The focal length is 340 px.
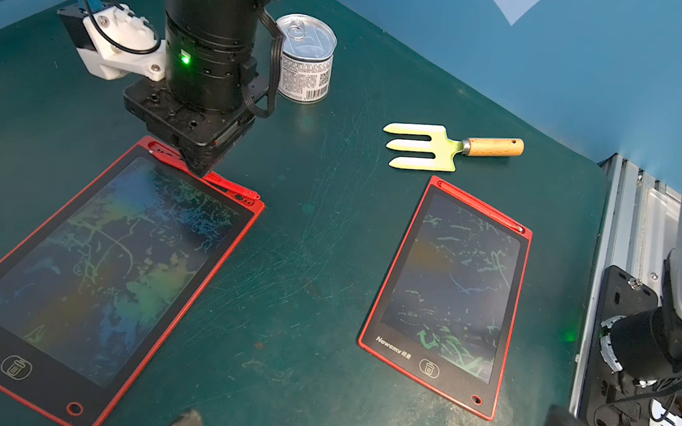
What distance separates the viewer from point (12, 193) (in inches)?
12.88

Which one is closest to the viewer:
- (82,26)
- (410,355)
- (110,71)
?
(82,26)

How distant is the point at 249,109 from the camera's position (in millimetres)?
271

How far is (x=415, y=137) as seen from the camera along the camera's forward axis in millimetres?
446

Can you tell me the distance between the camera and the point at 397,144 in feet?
1.405

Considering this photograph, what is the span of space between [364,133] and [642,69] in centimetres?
38.4

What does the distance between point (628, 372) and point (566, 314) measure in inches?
2.91

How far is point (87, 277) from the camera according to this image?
0.304m

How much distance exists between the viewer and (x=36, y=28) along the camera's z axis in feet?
1.375

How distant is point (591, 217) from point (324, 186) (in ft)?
1.208

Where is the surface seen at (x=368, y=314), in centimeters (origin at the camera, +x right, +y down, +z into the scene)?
(2.8, 9.3, 32.6)

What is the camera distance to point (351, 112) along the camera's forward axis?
44.4 cm

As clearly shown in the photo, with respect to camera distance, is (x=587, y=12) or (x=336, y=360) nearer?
(x=336, y=360)

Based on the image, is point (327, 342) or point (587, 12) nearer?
point (327, 342)

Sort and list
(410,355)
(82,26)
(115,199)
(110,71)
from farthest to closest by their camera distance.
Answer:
(115,199)
(410,355)
(110,71)
(82,26)

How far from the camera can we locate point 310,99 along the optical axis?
433 mm

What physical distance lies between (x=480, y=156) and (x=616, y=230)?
0.687 ft

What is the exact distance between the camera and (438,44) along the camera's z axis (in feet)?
1.764

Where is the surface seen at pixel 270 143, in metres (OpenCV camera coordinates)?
(-0.078, -0.072, 0.399)

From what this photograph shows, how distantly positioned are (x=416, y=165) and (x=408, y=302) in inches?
6.39

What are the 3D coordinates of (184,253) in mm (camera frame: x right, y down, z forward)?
(-140, 35, 325)

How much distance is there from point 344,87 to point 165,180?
0.800 ft

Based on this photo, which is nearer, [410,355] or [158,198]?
[410,355]
